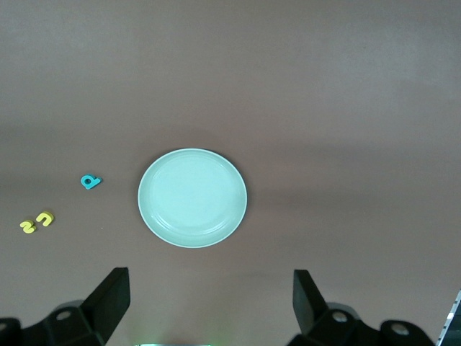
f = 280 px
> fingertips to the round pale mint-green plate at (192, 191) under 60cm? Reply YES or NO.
YES
